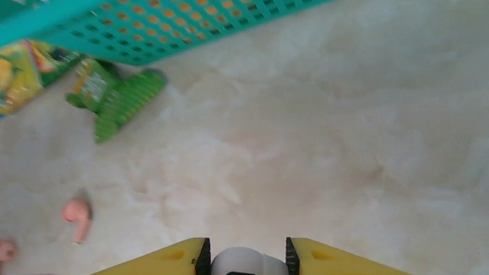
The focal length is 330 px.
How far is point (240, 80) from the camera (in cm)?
23.0
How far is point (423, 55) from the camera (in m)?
0.190
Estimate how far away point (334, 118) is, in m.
0.199
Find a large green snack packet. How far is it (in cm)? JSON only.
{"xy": [15, 72], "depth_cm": 29.1}
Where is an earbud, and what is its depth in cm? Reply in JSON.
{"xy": [77, 210], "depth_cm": 23.6}
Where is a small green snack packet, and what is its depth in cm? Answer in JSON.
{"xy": [115, 98], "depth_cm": 24.2}
